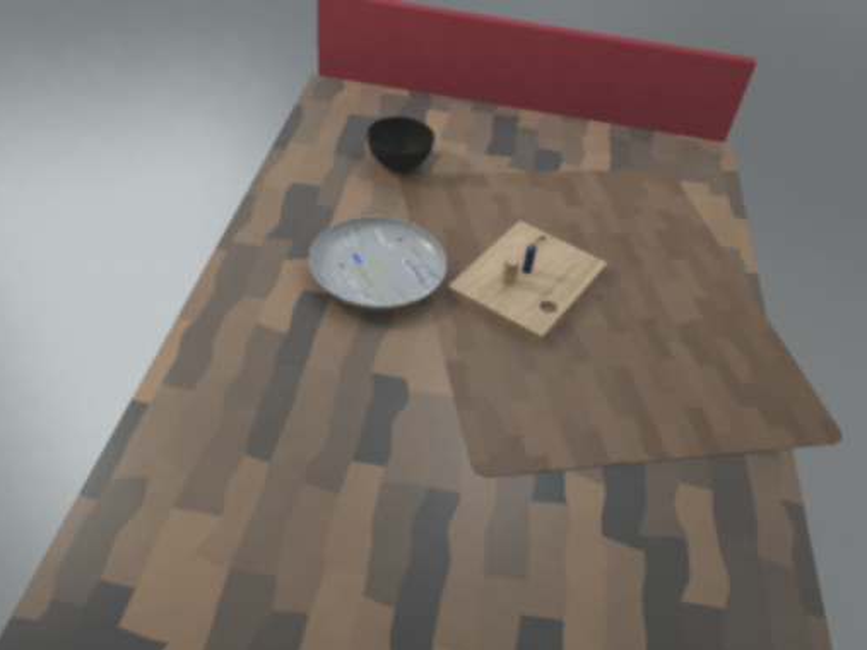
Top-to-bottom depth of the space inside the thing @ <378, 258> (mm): 20
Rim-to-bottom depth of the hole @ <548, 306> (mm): 10
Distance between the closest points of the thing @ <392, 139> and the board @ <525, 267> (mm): 168
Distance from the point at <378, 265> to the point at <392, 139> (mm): 269
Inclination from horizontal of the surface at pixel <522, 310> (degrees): 0
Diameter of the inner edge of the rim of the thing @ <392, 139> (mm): 93
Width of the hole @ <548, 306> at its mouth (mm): 22
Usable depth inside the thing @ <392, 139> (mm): 45
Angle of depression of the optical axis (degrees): 45
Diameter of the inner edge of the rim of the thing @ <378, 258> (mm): 167
